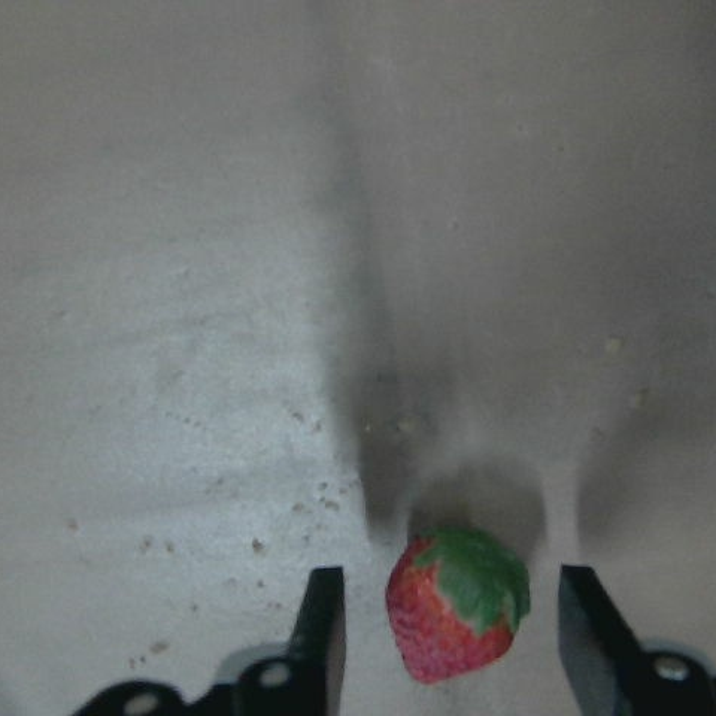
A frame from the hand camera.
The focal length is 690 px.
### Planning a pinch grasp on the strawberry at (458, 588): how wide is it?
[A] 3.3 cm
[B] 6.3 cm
A

